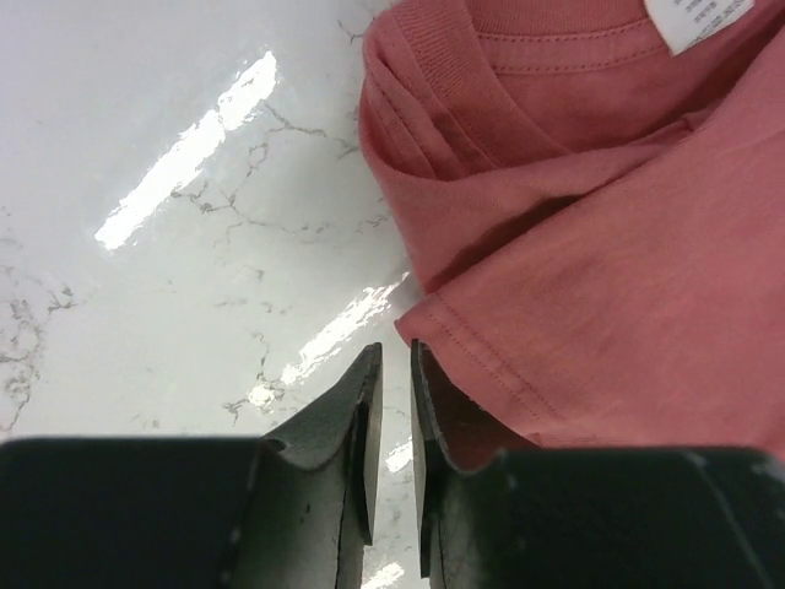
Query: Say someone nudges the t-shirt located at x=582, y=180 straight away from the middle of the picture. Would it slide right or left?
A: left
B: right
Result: B
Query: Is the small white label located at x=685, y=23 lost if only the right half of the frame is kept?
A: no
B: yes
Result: A
